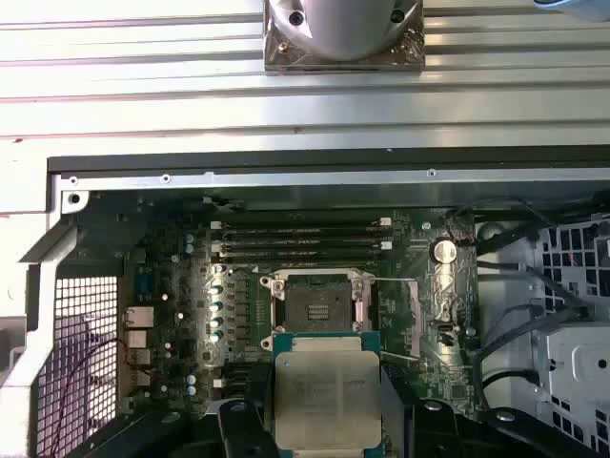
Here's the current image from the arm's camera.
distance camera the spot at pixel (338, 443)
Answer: about 5.9 inches
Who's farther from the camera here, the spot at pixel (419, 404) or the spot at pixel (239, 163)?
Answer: the spot at pixel (239, 163)
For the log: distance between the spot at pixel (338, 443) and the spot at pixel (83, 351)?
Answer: about 7.8 inches
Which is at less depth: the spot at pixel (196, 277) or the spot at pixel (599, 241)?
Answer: the spot at pixel (599, 241)
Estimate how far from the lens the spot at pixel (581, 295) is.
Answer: about 11.5 inches
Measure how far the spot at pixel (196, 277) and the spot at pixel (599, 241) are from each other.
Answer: about 12.7 inches
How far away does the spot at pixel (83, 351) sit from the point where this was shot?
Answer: about 10.2 inches
